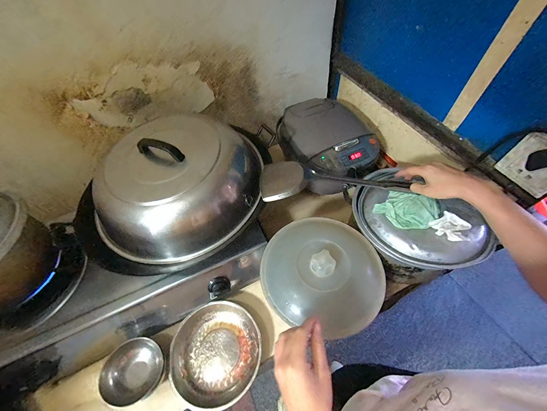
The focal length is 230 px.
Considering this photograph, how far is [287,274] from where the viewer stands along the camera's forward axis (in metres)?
0.456

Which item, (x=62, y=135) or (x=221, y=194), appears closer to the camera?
(x=221, y=194)

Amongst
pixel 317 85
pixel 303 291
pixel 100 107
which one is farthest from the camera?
pixel 317 85

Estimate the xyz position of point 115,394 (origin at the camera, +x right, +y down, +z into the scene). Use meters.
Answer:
(-0.306, 0.366, 0.447)

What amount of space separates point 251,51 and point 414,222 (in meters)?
0.622

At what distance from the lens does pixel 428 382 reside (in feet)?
0.787

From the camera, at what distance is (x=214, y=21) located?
0.574 meters

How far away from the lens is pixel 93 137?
0.642m

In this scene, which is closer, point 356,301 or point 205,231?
point 356,301

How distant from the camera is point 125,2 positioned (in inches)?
19.30

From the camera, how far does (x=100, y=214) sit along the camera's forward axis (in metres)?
0.476

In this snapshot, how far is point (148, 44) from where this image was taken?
55.9cm

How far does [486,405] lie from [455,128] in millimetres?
553

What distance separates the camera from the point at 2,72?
496 millimetres

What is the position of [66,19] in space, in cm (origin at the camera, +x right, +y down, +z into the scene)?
(-41.9, -37.5, 46.7)

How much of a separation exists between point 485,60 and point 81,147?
979 mm

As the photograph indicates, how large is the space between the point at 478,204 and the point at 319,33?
65.8 centimetres

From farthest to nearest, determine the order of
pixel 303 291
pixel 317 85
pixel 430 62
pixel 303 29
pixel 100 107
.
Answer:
pixel 317 85 > pixel 303 29 > pixel 100 107 > pixel 430 62 > pixel 303 291

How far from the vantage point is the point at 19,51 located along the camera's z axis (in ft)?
1.573

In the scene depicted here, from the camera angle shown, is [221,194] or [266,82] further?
[266,82]

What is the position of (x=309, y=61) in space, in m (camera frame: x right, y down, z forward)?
(0.118, -0.475, 0.764)

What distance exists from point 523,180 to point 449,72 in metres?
0.273

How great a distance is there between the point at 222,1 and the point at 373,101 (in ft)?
1.640
